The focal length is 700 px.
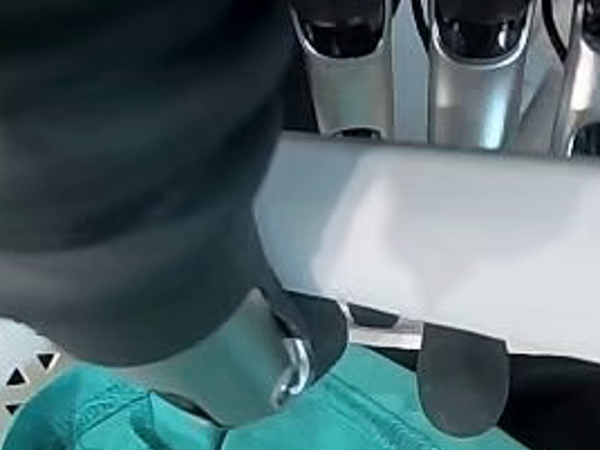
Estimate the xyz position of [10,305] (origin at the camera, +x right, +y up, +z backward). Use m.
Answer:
(-0.027, -0.008, -0.070)

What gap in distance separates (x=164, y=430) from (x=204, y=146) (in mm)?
138

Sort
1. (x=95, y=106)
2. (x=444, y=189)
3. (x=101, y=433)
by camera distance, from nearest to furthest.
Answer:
1. (x=95, y=106)
2. (x=444, y=189)
3. (x=101, y=433)

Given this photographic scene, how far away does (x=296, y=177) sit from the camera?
8.6 cm

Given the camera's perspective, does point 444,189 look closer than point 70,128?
No

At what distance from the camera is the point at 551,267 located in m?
0.073

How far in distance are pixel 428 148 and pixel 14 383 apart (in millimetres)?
153

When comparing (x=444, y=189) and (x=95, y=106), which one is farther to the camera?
(x=444, y=189)

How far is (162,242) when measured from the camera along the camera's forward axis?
0.067 meters

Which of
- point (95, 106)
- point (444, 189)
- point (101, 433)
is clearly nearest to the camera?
point (95, 106)

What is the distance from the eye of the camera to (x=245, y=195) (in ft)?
0.234

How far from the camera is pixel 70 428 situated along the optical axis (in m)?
0.188

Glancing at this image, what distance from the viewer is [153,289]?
0.232 ft

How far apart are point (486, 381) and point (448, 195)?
0.045 meters

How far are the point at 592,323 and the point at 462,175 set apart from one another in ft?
0.069

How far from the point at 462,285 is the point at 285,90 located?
50 millimetres

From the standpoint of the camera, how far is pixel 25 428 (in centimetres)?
18.3

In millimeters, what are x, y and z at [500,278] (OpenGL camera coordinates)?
(22, -6, -76)

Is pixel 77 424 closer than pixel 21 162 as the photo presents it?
No

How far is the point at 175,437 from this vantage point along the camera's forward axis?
0.183 m

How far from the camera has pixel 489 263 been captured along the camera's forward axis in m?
0.076

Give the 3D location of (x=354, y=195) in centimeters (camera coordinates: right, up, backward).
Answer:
(0.6, 0.3, -8.2)
